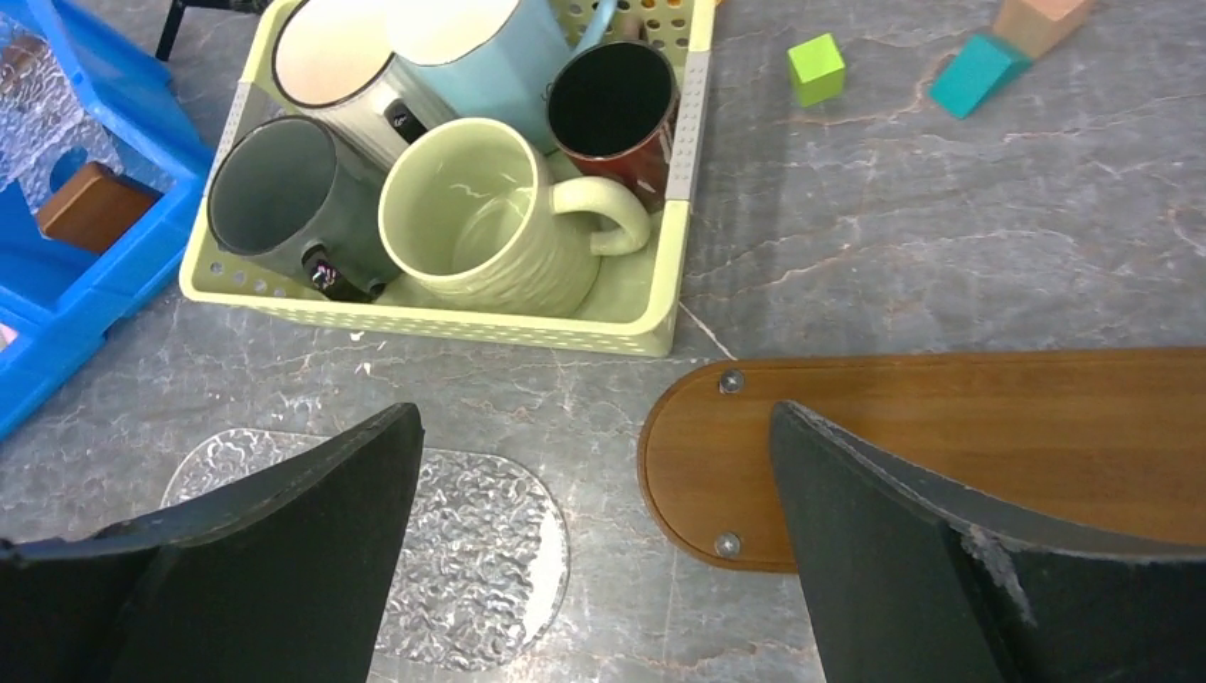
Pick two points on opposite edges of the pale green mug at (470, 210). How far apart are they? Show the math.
Physical size ~ 12.4 cm
Edge pixels: (391, 169), (595, 276)
Apparent size = sqrt((595 - 391)**2 + (276 - 169)**2) = 230 px
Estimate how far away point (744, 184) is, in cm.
36.1
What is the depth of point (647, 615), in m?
0.316
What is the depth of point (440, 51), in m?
0.301
